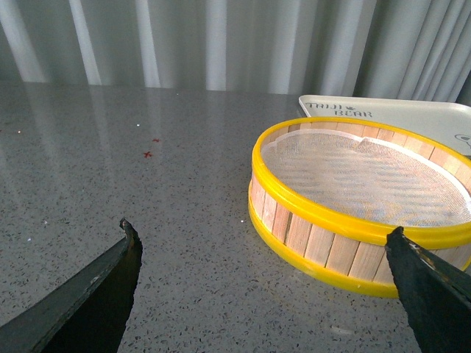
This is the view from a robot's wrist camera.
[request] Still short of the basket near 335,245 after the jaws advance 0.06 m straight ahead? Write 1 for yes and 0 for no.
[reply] 1
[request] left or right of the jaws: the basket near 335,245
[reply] right
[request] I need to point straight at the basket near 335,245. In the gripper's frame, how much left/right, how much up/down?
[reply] 0.065 m right and 0.080 m down
